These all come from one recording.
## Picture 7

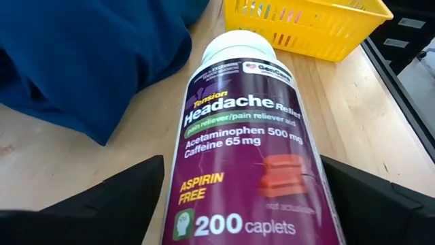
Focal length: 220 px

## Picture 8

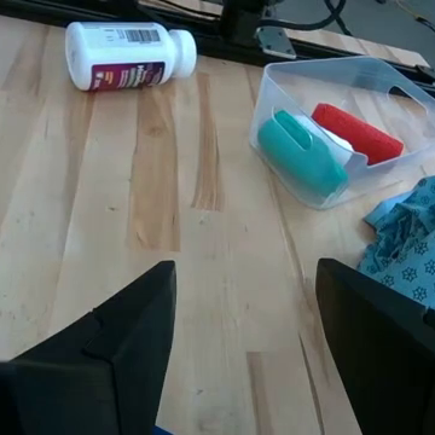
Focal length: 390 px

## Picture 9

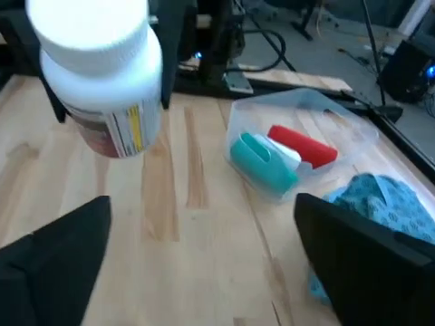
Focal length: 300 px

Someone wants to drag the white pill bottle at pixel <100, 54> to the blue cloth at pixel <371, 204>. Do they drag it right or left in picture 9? Right.
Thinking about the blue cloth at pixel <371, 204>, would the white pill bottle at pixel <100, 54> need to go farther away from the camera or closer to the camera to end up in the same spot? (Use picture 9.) Farther.
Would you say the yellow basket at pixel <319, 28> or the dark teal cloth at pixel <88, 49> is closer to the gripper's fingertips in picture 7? The dark teal cloth.
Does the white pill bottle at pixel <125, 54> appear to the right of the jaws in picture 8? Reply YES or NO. NO.
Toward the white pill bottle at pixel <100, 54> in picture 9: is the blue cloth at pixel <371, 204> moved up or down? Up.
